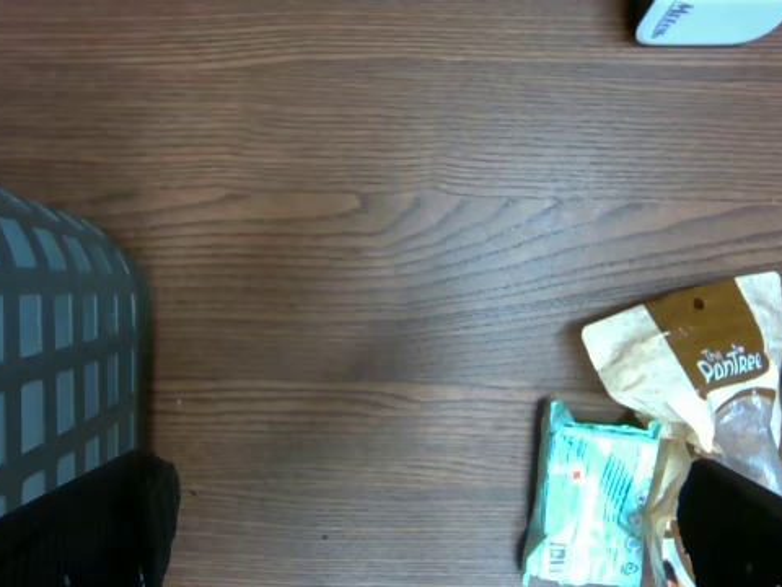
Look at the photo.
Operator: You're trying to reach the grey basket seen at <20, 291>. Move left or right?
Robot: Left.
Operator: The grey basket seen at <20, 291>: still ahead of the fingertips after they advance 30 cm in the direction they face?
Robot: Nope.
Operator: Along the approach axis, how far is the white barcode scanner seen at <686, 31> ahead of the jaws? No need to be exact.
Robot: 30 cm.
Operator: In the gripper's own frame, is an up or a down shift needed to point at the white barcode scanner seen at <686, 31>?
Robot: Up.
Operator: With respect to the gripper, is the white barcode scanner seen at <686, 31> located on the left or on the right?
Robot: Right.
